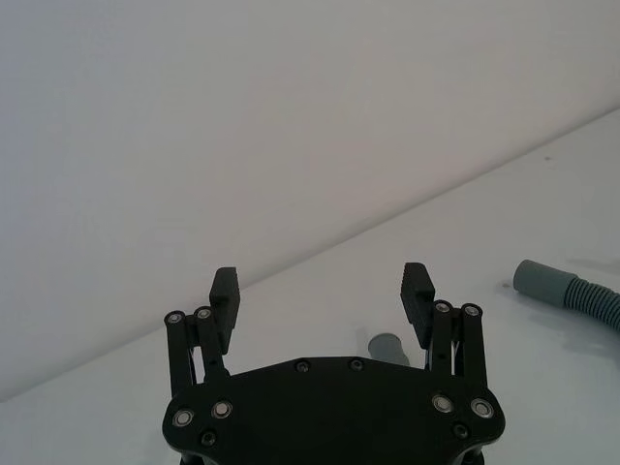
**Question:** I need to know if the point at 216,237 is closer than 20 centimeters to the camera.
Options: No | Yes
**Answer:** No

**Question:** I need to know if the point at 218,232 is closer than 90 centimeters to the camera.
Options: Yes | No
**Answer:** Yes

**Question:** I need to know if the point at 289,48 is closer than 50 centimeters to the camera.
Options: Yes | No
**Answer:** Yes

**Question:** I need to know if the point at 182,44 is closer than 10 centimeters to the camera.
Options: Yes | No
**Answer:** No

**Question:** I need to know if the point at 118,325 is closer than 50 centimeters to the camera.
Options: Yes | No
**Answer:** Yes

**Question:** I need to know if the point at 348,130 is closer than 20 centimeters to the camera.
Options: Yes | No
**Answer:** No

